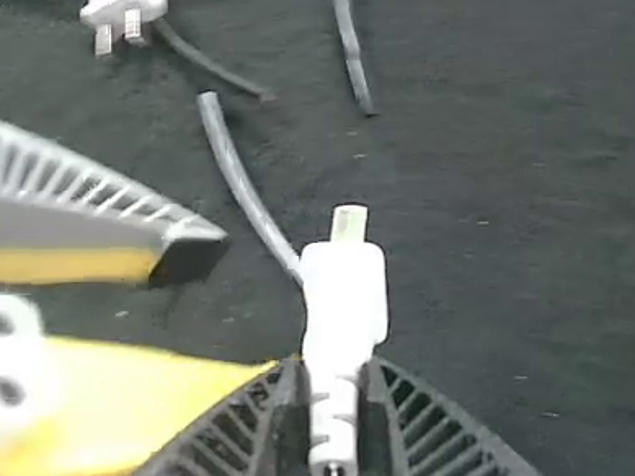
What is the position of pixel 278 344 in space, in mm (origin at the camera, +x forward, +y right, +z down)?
(202, -11, 29)

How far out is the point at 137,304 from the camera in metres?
0.211

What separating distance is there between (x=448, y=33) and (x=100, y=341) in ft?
0.497

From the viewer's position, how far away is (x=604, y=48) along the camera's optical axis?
25.0 centimetres

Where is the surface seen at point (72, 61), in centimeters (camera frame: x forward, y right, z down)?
(26.0, -8.0, -5.8)

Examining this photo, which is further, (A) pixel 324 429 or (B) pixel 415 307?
(B) pixel 415 307

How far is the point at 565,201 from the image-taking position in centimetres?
22.0

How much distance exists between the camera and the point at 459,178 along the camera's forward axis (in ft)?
0.740

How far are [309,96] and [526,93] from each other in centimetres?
7.1

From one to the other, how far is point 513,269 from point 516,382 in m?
0.034

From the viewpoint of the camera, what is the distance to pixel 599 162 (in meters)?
0.227

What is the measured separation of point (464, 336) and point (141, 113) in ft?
0.412

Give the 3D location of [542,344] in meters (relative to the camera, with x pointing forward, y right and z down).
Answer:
(0.197, 0.062, 0.029)

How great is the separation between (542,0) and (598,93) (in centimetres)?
4.5

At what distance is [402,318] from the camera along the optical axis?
0.203m

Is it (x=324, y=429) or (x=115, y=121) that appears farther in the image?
(x=115, y=121)

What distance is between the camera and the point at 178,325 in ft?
0.679

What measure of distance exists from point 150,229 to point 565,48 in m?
0.173

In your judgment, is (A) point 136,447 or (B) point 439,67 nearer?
(A) point 136,447

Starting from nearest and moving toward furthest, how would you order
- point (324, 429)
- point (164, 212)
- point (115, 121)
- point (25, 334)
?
point (25, 334) → point (324, 429) → point (164, 212) → point (115, 121)

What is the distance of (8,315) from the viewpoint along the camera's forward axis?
0.099 meters

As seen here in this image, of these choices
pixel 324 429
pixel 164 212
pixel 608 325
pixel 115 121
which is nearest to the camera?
pixel 324 429

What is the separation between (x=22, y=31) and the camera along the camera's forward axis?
0.269 meters
